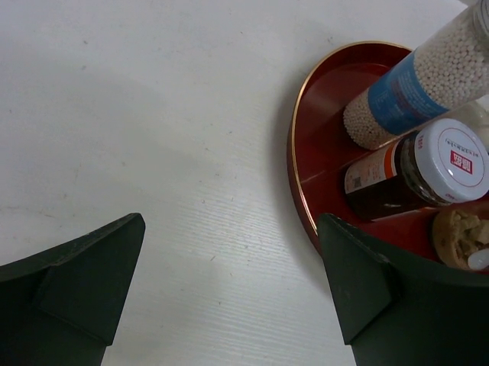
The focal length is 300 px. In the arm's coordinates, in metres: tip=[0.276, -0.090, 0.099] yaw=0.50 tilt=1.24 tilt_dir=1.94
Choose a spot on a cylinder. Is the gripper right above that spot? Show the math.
Cylinder: pixel (412, 85)
Going straight down, the gripper lands at: (192, 243)
Gap right in the image: about 0.148 m
Gap up in the image: about 0.116 m
Image right, in the arm's axes = (cos(yaw), sin(yaw)) = (cos(0.50), sin(0.50)) = (0.878, 0.479)
Image up, in the arm's axes = (-sin(yaw), cos(yaw)) = (-0.479, 0.878)
Move = gap right * image right + gap up * image up = 0.148 * (0.878, 0.479) + 0.116 * (-0.479, 0.878) = (0.074, 0.173) m
Target = tip + move = (0.276, -0.090) + (0.074, 0.173) = (0.350, 0.083) m
Distance to move = sqrt(0.074^2 + 0.173^2) = 0.188 m
Lined up (within 0.02 m)? 0.188 >= 0.02, so no
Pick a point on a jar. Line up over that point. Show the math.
Jar: pixel (428, 171)
Going straight down, the gripper lands at: (192, 243)
Gap right in the image: about 0.139 m
Gap up in the image: about 0.041 m
Image right, in the arm's axes = (cos(yaw), sin(yaw)) = (cos(0.50), sin(0.50)) = (0.878, 0.479)
Image up, in the arm's axes = (-sin(yaw), cos(yaw)) = (-0.479, 0.878)
Move = gap right * image right + gap up * image up = 0.139 * (0.878, 0.479) + 0.041 * (-0.479, 0.878) = (0.102, 0.103) m
Target = tip + move = (0.276, -0.090) + (0.102, 0.103) = (0.378, 0.013) m
Distance to move = sqrt(0.102^2 + 0.103^2) = 0.145 m
Already lined up (within 0.02 m)? 0.145 >= 0.02, so no
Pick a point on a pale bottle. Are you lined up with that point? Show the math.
Pale bottle: pixel (462, 237)
Going straight down, the gripper lands at: (192, 243)
Gap right in the image: about 0.261 m
Gap up in the image: about 0.013 m
Image right, in the arm's axes = (cos(yaw), sin(yaw)) = (cos(0.50), sin(0.50)) = (0.878, 0.479)
Image up, in the arm's axes = (-sin(yaw), cos(yaw)) = (-0.479, 0.878)
Move = gap right * image right + gap up * image up = 0.261 * (0.878, 0.479) + 0.013 * (-0.479, 0.878) = (0.223, 0.136) m
Target = tip + move = (0.276, -0.090) + (0.223, 0.136) = (0.499, 0.046) m
Distance to move = sqrt(0.223^2 + 0.136^2) = 0.261 m
Lined up (within 0.02 m)? 0.261 >= 0.02, so no
